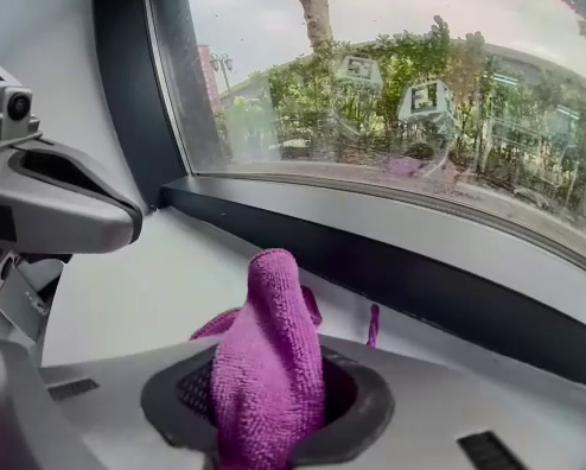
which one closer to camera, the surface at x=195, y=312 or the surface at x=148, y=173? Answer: The surface at x=195, y=312.
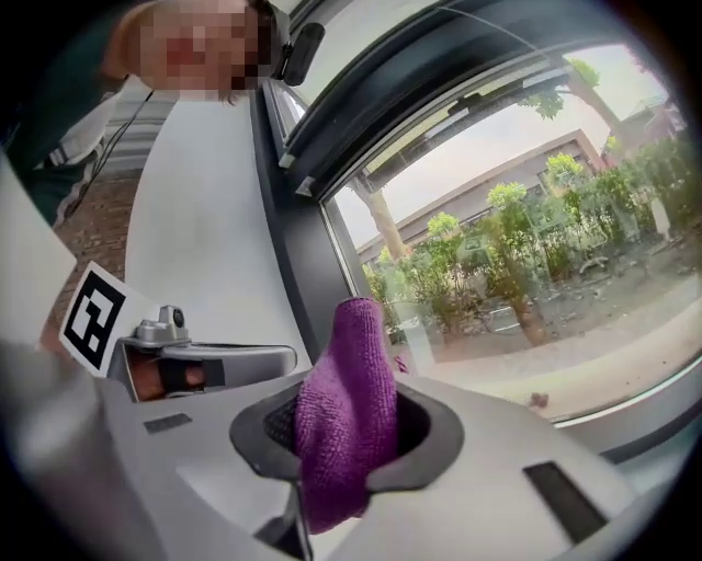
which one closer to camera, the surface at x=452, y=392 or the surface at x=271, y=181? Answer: The surface at x=452, y=392.
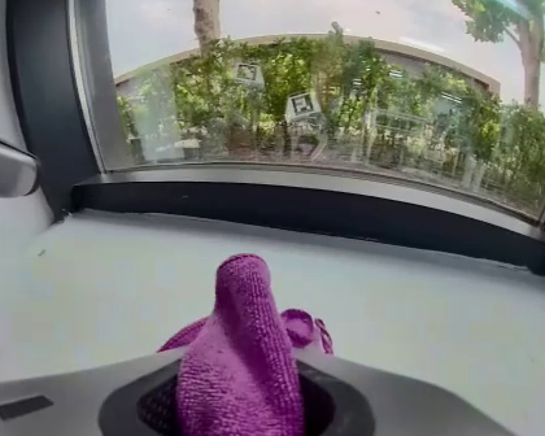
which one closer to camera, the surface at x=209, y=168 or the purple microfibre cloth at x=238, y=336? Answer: The purple microfibre cloth at x=238, y=336.
